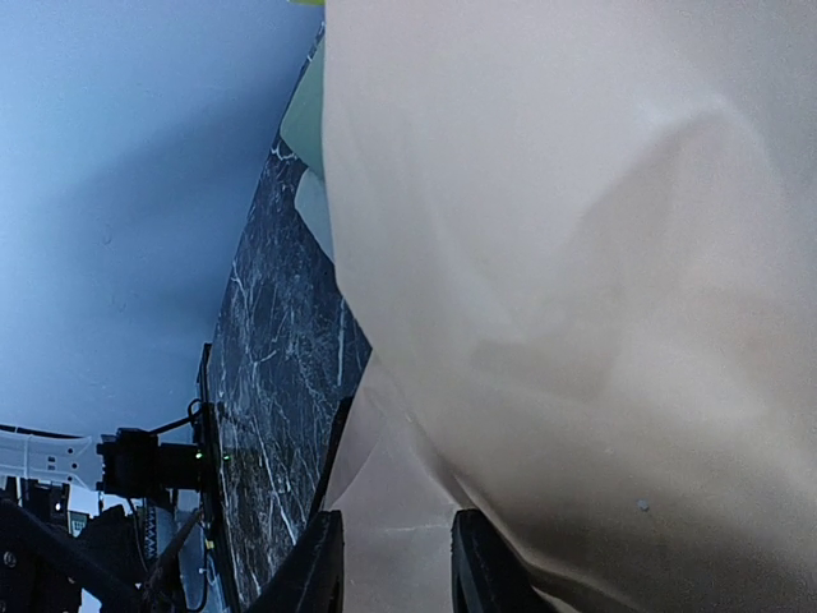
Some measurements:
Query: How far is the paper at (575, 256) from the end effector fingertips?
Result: From the fingertips, the distance to the paper at (575, 256) comes to 3.1 in.
